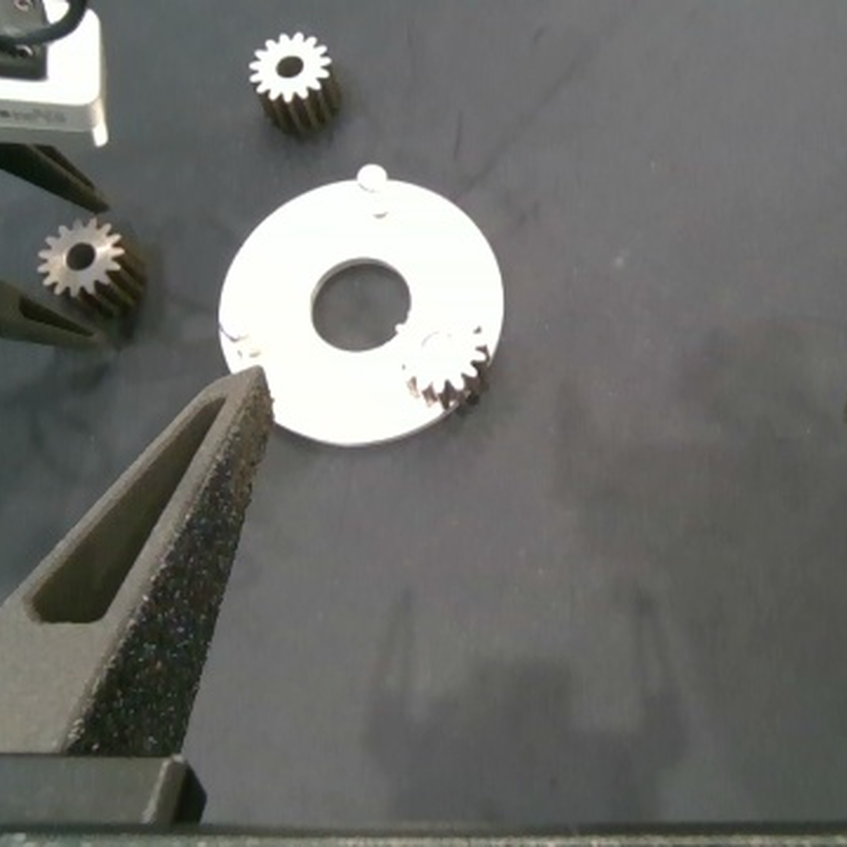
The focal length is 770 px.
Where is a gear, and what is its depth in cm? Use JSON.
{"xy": [292, 78], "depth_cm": 38.9}
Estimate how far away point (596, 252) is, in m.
0.38
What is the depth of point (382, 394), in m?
0.36
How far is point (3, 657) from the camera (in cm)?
7.3
